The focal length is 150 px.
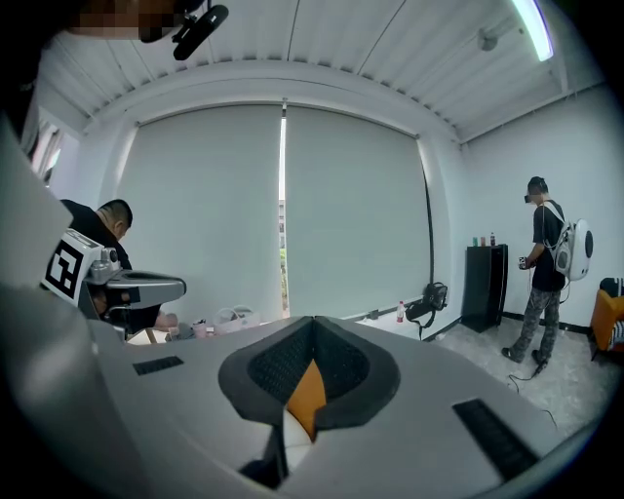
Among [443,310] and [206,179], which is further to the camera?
[443,310]

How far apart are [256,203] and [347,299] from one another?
3.615 feet

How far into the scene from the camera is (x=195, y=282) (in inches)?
37.76

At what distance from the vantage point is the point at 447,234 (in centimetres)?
134.1

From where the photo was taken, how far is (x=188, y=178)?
0.946m

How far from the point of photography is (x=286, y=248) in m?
1.104

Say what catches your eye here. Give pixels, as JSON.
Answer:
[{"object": "black cabinet", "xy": [486, 284]}]

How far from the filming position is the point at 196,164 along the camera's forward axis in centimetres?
96.1

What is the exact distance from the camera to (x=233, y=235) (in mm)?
1051

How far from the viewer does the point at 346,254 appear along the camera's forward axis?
122.5 centimetres

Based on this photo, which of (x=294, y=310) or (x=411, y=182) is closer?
(x=294, y=310)

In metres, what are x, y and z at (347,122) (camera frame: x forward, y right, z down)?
(1.279, 0.351, -1.297)

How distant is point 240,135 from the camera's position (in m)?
1.055

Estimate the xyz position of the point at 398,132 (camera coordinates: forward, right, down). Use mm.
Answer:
(1457, 1066, -1435)

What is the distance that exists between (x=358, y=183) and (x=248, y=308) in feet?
4.720

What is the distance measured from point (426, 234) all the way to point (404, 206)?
1.544 feet

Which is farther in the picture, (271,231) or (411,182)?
(411,182)

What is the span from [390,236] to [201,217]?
167.1 cm
